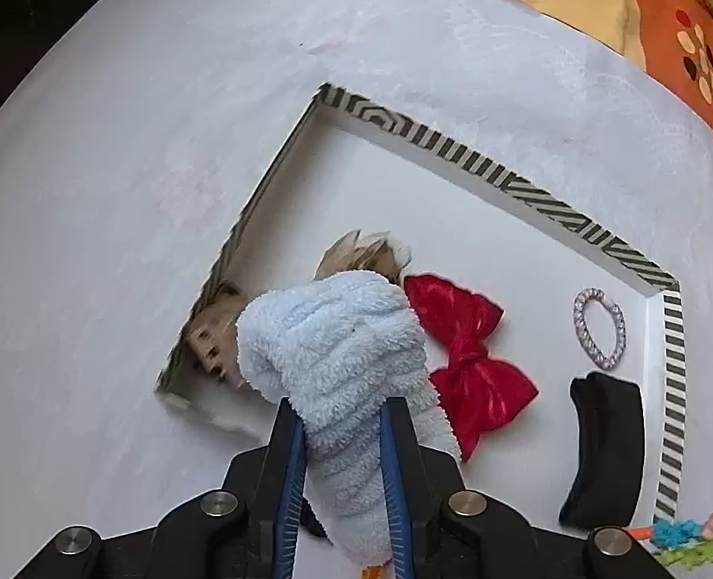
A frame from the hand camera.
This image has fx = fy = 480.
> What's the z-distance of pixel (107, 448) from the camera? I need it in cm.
20.6 cm
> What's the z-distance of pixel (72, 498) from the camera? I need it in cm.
19.0 cm
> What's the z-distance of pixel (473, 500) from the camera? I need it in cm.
8.1 cm
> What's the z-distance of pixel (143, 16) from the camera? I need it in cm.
31.9 cm
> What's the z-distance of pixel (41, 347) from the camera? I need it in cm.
21.3 cm
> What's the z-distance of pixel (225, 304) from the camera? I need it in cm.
21.8 cm
